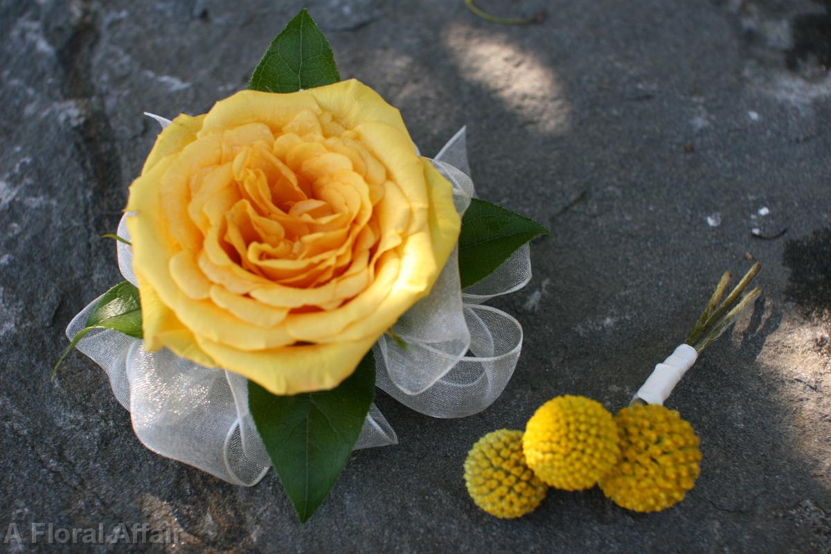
the yellow billy ball at (x=652, y=459) grasp width:
2.6 centimeters
the green leaf at (x=313, y=433) distance from viewpoint:
29.1 centimeters
camera depth of the white organza ribbon at (x=408, y=372):
30.3 centimeters
required jaw opening for the green leaf at (x=313, y=433):
3.0 centimeters
the white organza ribbon at (x=408, y=372) aperture needed:
10.7 centimeters
farther from lens, the green stem at (x=722, y=307) or the yellow billy ball at (x=652, y=459):
The green stem
width of the round yellow flower head at (x=287, y=233) in scene:
7.6 centimeters
the round yellow flower head at (x=287, y=233) distance to camera:
27.7 centimeters
